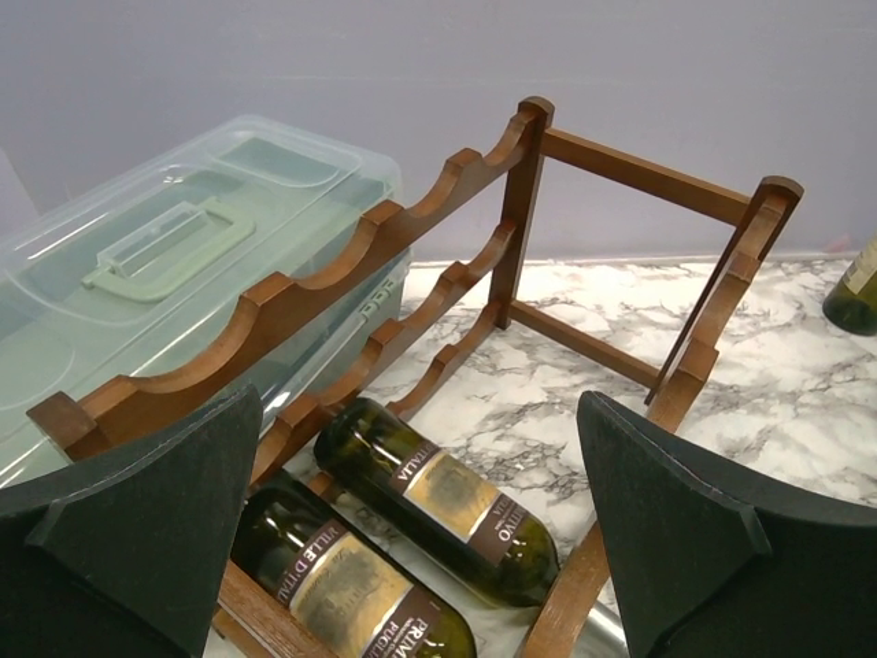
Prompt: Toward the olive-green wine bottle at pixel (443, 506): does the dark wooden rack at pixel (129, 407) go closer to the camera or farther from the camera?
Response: Farther

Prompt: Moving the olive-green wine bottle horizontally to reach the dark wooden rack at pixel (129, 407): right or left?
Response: Left

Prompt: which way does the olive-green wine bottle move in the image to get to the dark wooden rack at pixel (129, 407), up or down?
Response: Up

